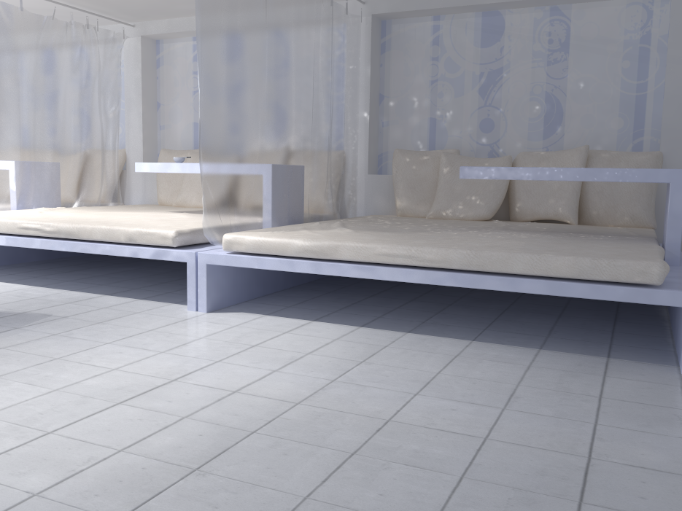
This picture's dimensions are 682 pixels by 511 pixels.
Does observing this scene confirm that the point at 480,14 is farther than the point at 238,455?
Yes

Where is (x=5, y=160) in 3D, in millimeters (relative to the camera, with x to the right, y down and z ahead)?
(-2424, -690, 4676)

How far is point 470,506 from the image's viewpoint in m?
1.37

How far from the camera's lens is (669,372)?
7.75 ft

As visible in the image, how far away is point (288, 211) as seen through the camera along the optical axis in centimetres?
396

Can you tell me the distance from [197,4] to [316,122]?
136 centimetres

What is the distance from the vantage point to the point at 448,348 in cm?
263

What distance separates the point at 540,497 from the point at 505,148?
3609mm

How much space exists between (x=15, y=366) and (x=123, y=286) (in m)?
1.63

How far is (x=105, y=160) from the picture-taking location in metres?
5.62

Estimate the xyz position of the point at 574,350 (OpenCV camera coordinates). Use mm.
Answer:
(948, 388, 2627)

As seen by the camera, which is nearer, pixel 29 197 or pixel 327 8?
pixel 327 8

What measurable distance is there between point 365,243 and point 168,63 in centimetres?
385

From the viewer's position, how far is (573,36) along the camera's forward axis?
14.5 feet

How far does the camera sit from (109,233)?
3435 millimetres

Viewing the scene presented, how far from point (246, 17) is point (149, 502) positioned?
2.79m

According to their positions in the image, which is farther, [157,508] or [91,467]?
[91,467]

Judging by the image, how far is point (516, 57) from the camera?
4.59m

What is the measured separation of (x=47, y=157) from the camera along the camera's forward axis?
5020 mm

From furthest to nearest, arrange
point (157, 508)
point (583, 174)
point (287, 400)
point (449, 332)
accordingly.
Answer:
point (583, 174) → point (449, 332) → point (287, 400) → point (157, 508)

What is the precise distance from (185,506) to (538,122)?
3.94 meters

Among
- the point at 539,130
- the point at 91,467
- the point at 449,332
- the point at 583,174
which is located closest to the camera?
the point at 91,467

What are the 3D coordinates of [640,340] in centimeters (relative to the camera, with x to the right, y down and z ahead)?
(131, 37, 283)
